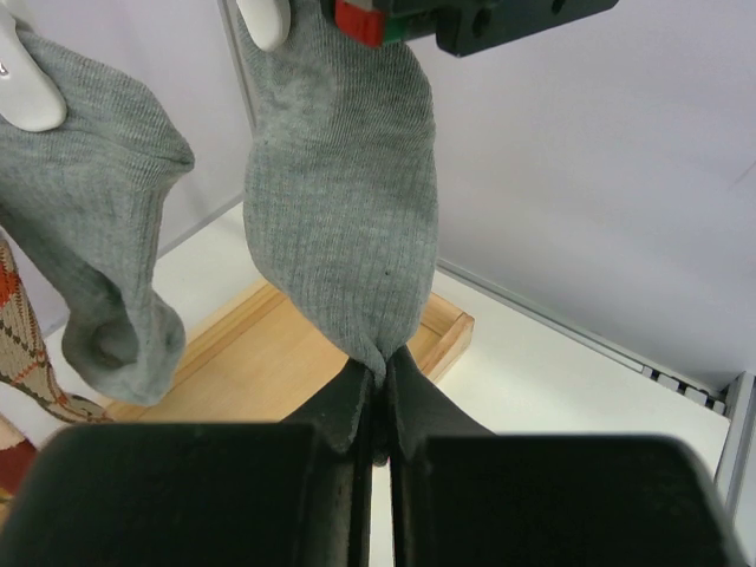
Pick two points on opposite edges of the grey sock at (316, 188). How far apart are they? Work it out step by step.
Physical span: about 4.8 cm
Opposite edges: (246, 191), (435, 185)
Apparent span = sqrt((435 - 246)^2 + (191 - 185)^2) = 189 px
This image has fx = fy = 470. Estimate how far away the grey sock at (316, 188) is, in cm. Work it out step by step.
Depth = focal length * physical span / apparent span = 470 * 4.8 / 189 = 11.9 cm
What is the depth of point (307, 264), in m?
0.12
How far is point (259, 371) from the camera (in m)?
0.53
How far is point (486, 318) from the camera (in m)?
0.58
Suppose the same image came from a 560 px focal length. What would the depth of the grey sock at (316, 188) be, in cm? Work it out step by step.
Depth = focal length * physical span / apparent span = 560 * 4.8 / 189 = 14.2 cm
